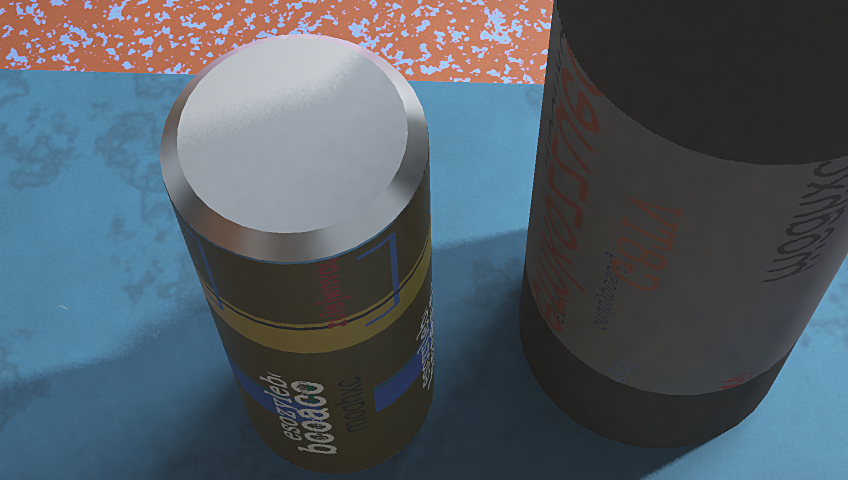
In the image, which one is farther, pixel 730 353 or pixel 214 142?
pixel 730 353

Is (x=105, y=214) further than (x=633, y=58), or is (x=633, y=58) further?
(x=105, y=214)

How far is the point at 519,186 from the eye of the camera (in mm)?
410

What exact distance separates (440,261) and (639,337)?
0.100 meters

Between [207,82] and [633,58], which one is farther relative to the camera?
[207,82]

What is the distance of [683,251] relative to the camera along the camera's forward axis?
10.64 inches

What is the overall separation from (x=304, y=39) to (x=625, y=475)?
0.162 meters

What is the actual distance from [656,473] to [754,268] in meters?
0.110

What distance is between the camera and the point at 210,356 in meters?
0.385

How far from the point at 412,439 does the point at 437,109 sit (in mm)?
111

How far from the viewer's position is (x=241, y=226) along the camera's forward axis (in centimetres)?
25.2

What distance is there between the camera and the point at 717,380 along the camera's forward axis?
0.328m

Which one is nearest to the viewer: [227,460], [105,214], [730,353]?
[730,353]

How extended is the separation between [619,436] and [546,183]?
9.9 cm

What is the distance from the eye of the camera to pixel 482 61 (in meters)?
0.432

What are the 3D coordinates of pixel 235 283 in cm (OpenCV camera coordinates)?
(-3.7, 0.9, 26.7)

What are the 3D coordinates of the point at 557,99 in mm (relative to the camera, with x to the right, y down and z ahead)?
(27, -28, 269)

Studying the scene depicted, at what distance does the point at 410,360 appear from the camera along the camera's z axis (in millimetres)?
321

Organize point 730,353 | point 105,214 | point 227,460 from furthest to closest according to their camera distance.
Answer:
point 105,214, point 227,460, point 730,353

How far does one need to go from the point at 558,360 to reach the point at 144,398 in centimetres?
11.8

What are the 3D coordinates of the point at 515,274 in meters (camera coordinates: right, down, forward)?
(0.027, 0.010, 0.396)

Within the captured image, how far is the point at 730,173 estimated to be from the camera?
242 mm

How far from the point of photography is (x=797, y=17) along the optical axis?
20.4 centimetres
